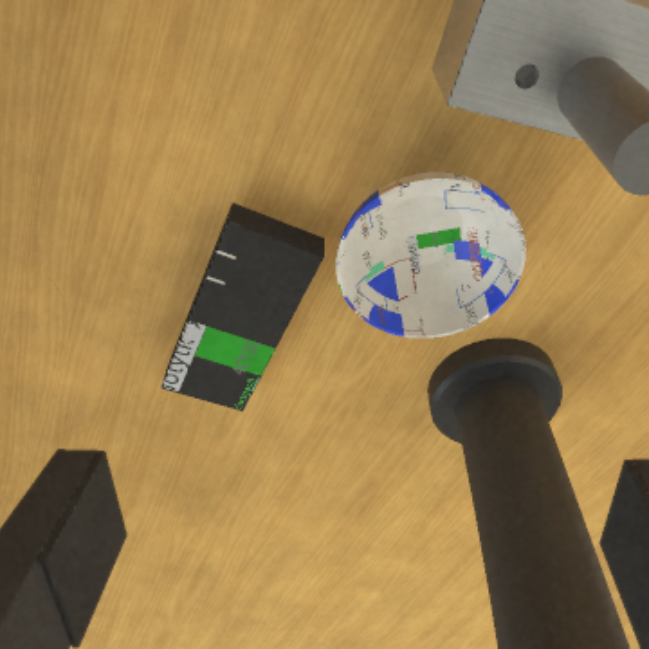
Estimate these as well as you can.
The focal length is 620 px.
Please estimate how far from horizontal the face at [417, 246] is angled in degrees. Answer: Around 0°.
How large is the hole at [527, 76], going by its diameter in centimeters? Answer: Around 1.0 cm.
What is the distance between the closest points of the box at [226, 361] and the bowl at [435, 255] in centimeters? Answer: Around 1.1 cm.
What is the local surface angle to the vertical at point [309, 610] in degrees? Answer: Around 90°.
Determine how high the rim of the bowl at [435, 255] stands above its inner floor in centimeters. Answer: Around 3.5 cm.
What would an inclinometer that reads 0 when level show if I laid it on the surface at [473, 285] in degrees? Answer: Around 52°.
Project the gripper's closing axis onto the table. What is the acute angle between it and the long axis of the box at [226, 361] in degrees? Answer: Around 64°.
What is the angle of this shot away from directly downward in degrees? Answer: Around 39°.
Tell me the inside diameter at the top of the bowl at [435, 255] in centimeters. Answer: Around 9.5 cm.
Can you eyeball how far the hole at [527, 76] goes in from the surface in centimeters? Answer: Around 1.1 cm.
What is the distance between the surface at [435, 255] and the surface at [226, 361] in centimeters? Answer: Around 14.3 cm.
